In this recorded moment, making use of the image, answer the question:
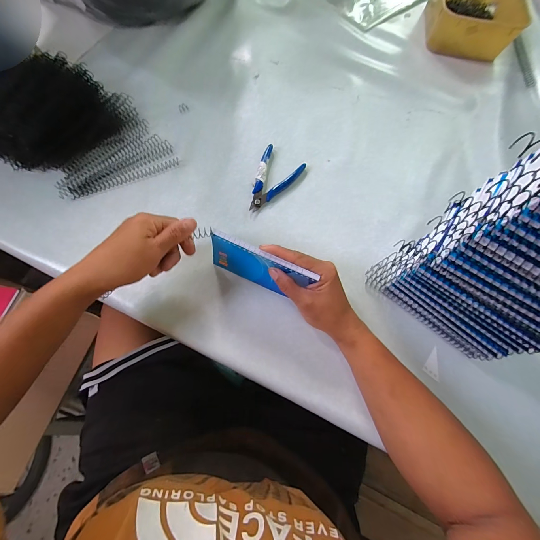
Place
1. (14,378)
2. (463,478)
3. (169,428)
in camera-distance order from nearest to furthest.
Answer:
(14,378)
(463,478)
(169,428)

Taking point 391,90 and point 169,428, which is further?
point 391,90

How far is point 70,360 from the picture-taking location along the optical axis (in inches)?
18.71

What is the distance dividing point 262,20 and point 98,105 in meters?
0.385

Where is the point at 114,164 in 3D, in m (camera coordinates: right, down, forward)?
(-0.245, -0.168, 0.398)

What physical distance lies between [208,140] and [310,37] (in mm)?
334

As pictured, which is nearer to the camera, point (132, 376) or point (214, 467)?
point (214, 467)

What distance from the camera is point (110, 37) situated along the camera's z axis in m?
0.474

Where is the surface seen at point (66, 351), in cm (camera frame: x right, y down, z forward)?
(-36.3, 14.3, 46.7)

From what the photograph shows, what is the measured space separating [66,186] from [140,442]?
0.393 m

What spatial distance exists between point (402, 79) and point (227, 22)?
1.228 feet

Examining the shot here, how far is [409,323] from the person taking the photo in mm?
360

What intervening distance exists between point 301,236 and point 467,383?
27.2 centimetres

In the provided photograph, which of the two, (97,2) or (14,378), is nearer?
(14,378)

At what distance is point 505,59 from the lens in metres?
0.554

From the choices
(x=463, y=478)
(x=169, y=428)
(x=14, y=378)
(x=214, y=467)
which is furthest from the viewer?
(x=169, y=428)

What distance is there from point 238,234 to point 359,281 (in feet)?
0.592

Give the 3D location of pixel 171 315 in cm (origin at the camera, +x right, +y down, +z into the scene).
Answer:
(-12.7, 5.6, 34.2)

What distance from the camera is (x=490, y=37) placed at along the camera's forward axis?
1.617ft

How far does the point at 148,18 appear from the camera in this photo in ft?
1.574

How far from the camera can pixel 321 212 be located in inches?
15.85

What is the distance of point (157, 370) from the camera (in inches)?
17.60

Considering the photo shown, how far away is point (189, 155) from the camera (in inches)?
16.29
